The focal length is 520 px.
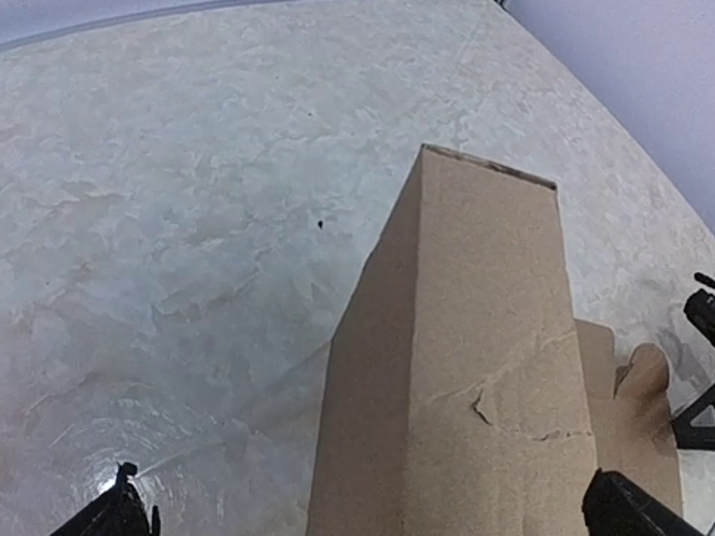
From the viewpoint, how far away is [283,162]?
41.4cm

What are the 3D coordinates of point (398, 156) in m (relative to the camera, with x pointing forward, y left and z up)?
(0.458, -0.037, 0.099)

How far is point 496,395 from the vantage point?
14.5 cm

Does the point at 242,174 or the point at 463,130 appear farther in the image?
the point at 463,130

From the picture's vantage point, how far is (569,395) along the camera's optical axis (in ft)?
0.49

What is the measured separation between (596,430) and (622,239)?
231 millimetres

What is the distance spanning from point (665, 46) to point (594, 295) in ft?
1.46

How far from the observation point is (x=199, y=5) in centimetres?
51.7

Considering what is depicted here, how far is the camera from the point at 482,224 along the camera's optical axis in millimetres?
180

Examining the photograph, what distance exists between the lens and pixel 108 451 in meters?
0.26

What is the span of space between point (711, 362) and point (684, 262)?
12.9cm

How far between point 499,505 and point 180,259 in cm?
27.3

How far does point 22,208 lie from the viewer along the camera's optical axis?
0.32 metres

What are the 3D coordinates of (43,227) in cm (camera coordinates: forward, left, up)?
(31.6, 21.8, 2.7)

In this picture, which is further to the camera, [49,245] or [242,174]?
[242,174]

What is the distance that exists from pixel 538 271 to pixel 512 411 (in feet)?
0.18

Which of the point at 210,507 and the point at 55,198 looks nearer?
the point at 210,507

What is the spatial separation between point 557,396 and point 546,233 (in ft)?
0.21

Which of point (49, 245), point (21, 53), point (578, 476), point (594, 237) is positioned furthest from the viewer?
point (594, 237)

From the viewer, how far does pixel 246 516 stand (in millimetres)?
267

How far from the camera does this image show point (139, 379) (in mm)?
288

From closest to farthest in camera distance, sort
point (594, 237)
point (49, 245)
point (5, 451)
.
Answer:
point (5, 451), point (49, 245), point (594, 237)

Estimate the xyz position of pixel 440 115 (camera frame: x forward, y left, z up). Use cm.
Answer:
(51.2, -8.4, 15.5)
